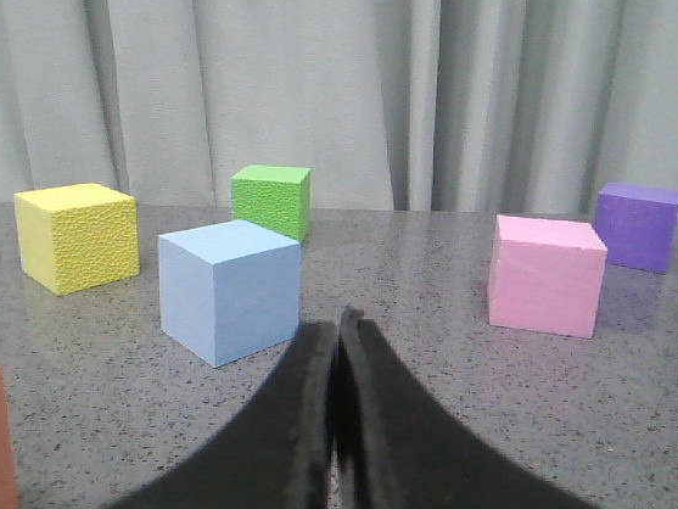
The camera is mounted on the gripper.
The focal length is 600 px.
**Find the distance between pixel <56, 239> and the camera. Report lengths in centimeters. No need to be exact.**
40 centimeters.

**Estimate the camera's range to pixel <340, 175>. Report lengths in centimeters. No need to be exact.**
64 centimeters.

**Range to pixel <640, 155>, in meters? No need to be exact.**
0.68 meters.

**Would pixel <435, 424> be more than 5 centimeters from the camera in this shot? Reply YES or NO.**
YES.

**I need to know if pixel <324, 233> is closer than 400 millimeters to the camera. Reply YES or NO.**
NO.

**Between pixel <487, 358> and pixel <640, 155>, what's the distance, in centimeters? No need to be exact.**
45 centimeters.

